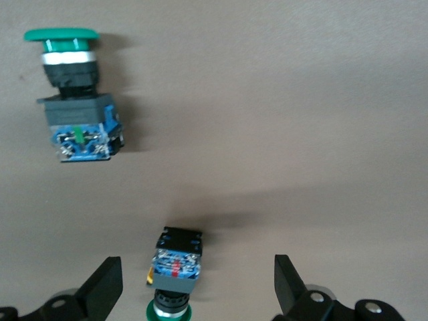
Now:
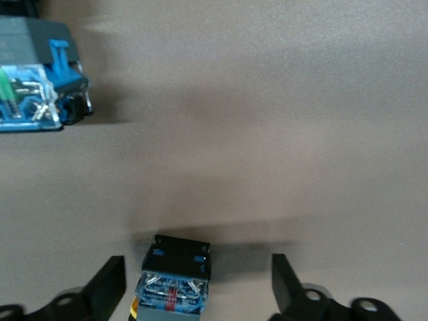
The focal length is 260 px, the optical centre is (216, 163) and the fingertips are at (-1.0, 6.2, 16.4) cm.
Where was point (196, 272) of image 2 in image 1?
[192, 250]
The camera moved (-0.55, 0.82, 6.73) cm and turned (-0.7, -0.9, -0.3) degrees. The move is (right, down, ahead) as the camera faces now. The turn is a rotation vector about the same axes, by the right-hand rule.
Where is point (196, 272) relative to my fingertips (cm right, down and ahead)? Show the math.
Match in image 1: (192, 250)
Lens distortion: small
Corrected for the turn = (192, 250) rotated by (0.7, 0.9, 0.3) degrees = (196, 246)
Parallax in y = 246 − 272 = -26 px
Pixels from centre = 246 − 163 = 83 px
Depth = (focal length × move down − pixels from centre × move ahead) / parallax = (260 × 0.82 − 83 × 6.73) / (-26) = (213.2 − 558.59) / (-26) = -345.39 / (-26) = 13.3 cm
Right of the camera = (x − centre x) × depth / focal length = (196 − 216) × 13.3 / 260 = -1.0 cm
Down from the camera = (y − centre y) × depth / focal length = (272 − 163) × 13.3 / 260 = 5.6 cm
Offset = (right, down, depth) − fingertips = (-1.0, 5.6, 13.3) − (-1.0, 6.2, 16.4) = (0.0, -0.6, -3.1) cm
If I closed now, would that point be between the fingertips? maybe
